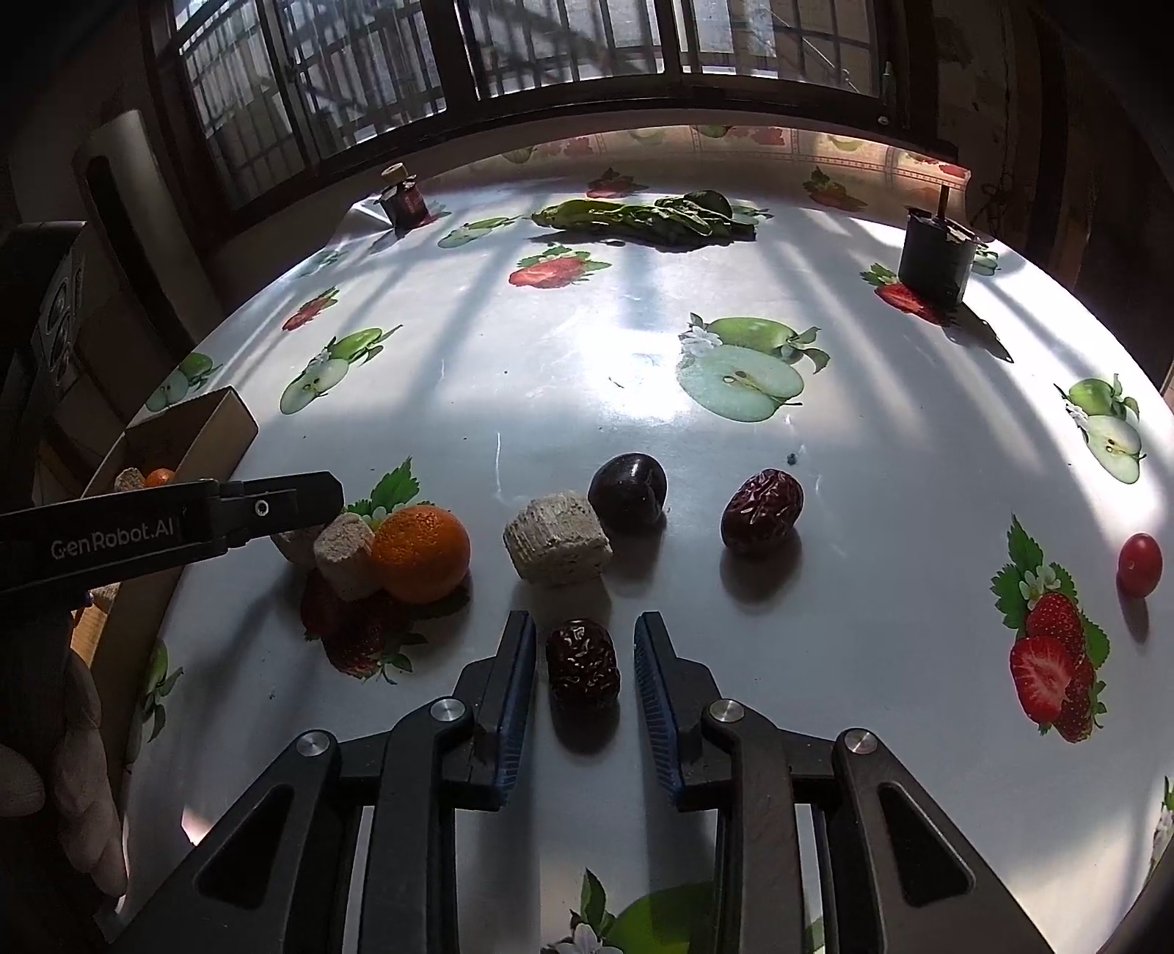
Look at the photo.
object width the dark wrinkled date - 0.018 metres
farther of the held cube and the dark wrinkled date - the held cube
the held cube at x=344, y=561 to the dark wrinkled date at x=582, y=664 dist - 0.085 metres
